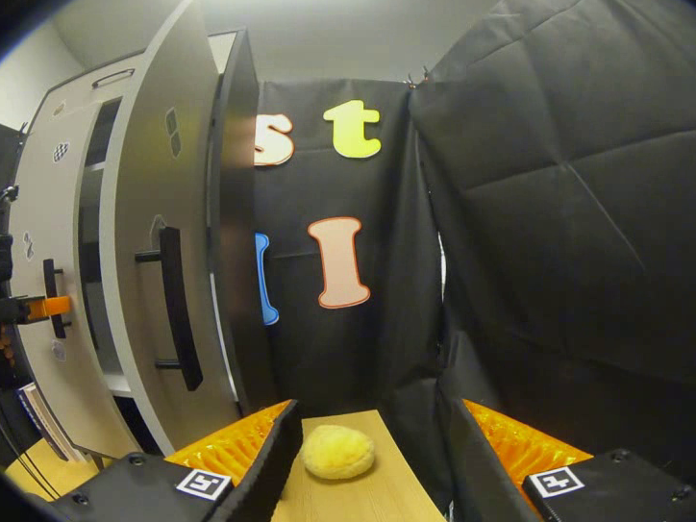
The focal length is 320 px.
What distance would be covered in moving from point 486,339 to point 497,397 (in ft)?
0.597

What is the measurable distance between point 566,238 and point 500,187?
19.7cm

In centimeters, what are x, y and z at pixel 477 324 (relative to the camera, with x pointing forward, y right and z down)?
(73.7, 33.5, 18.6)

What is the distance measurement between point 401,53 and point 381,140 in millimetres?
569

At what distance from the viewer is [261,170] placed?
879mm

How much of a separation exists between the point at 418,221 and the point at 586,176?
22.50 inches

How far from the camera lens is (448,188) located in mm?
777

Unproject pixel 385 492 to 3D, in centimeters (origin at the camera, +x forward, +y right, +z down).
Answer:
(39.1, 5.4, 45.4)

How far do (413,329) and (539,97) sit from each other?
0.758 meters

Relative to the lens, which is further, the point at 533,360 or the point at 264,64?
the point at 264,64

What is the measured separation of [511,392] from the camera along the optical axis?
596 mm

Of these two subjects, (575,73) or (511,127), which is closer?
(575,73)

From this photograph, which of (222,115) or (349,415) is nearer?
(222,115)

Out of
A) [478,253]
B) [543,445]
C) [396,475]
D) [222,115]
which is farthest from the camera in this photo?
[478,253]

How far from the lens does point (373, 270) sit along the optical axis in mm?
902

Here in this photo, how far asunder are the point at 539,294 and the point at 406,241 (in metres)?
0.474

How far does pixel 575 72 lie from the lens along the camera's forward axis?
1.051 feet

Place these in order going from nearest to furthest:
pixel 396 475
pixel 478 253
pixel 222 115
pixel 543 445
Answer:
pixel 543 445 → pixel 222 115 → pixel 396 475 → pixel 478 253

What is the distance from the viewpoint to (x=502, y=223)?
0.577m

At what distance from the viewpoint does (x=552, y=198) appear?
0.437 meters

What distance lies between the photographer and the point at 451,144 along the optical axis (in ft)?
2.393

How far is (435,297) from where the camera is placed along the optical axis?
0.886m

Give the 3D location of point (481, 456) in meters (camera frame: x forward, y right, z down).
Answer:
(0.081, 0.045, 0.078)
